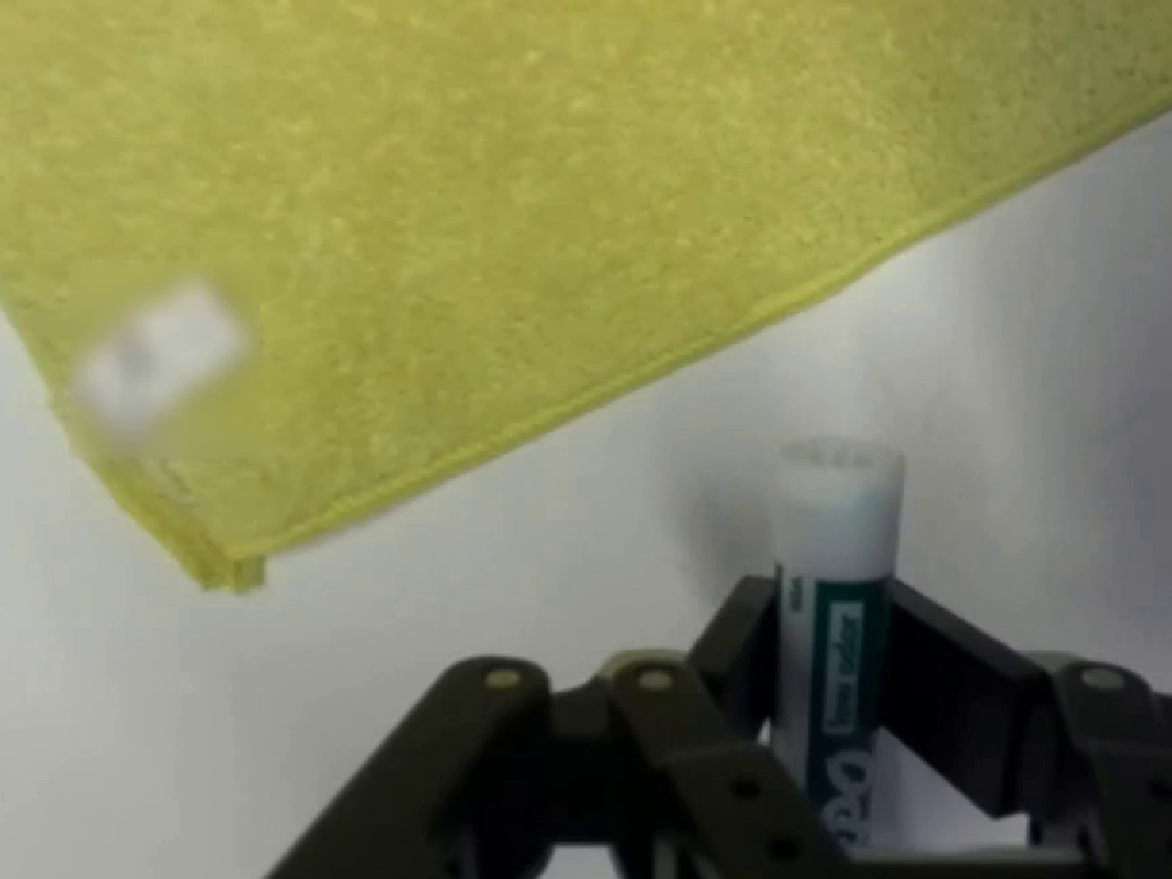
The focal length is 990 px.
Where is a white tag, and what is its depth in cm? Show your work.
Location: (160, 360)
Endpoints: (125, 317), (193, 400)
Size in pixels = √((193 − 125)² + (400 − 317)²) = 107 px
Actual size ≈ 2.2 cm
Depth = focal length × actual size / size in pixels = 990 × 2.2 / 107 = 20.4 cm
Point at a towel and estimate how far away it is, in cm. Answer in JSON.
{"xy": [444, 245], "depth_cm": 19.6}
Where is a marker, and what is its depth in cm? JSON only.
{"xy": [835, 644], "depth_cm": 15.2}
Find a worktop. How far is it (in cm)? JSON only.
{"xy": [1122, 446], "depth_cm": 21.4}
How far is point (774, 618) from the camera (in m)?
0.155
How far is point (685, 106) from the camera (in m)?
0.193
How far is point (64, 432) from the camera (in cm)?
20.5
